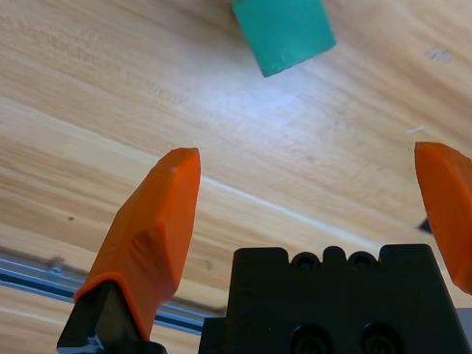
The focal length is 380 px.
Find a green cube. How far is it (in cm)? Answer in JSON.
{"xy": [280, 13], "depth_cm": 18.0}
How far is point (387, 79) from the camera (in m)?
0.245
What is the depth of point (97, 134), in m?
0.236
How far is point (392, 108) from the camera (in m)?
0.255
